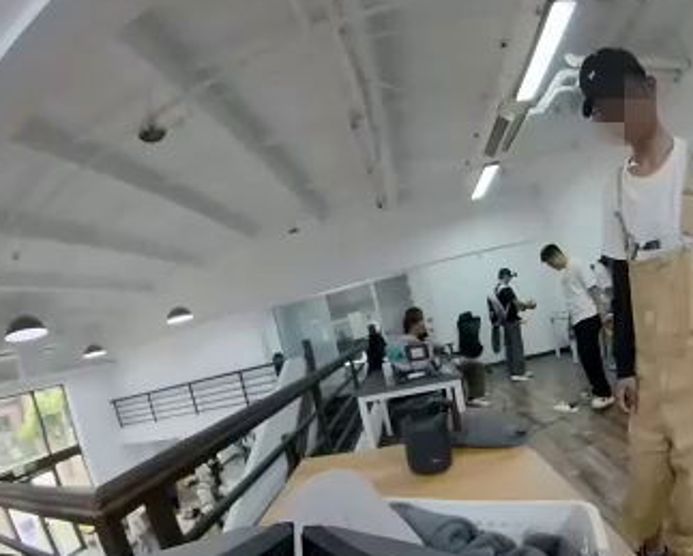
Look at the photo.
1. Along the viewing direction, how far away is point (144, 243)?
470 centimeters
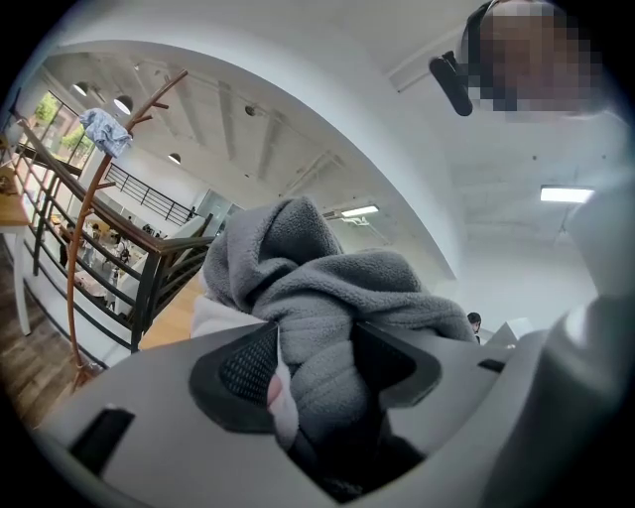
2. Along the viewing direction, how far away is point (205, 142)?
406 centimeters
